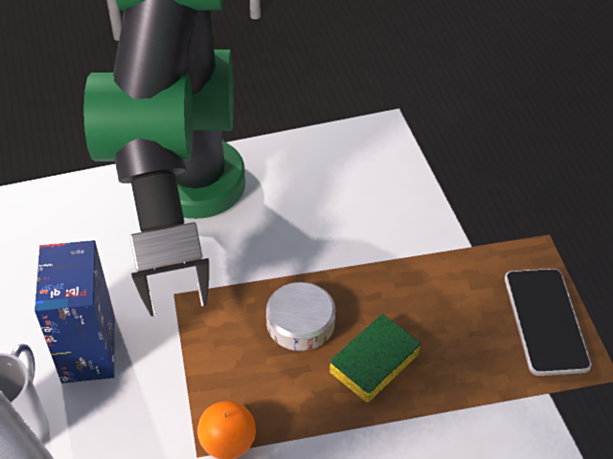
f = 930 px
camera distance: the box at (76, 311) less than the phone at (547, 322)? Write 1 for yes and 0 for no. -> 1
camera distance: pixel (485, 109) less than the can at (301, 316)? Write 1 for yes and 0 for no. -> 0
camera distance: pixel (216, 437) less than pixel (394, 206)? Write 1 for yes and 0 for no. -> 1
camera distance: pixel (208, 195) less than pixel (78, 308)? Write 1 for yes and 0 for no. -> 0
Could you work out the distance between the phone at (547, 322) and the can at (301, 316)? Reply in plain English. -> 30.9 centimeters
What distance separates the sponge at (374, 358) from the camera? Reply in plain English. -> 109.7 centimeters from the camera.
At what distance from the camera does pixel (22, 271) appear? Reply in plain English. -> It's about 121.0 centimeters away.
depth from camera for pixel (94, 405)
Reply in plain English. -> It's about 108.3 centimeters away.
